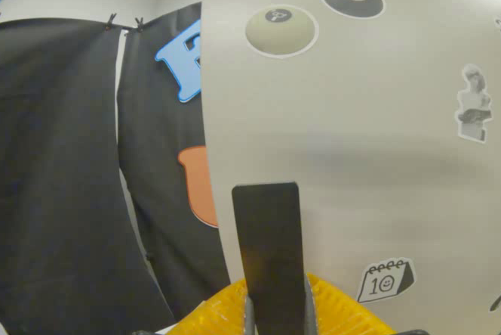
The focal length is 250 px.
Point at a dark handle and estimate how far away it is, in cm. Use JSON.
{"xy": [268, 262], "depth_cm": 12.1}
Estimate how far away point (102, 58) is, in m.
0.723
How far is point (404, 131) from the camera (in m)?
0.137
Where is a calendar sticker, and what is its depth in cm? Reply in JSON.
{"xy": [385, 280], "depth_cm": 15.5}
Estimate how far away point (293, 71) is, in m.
0.134
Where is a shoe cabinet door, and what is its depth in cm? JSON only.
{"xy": [391, 156], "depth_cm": 14.0}
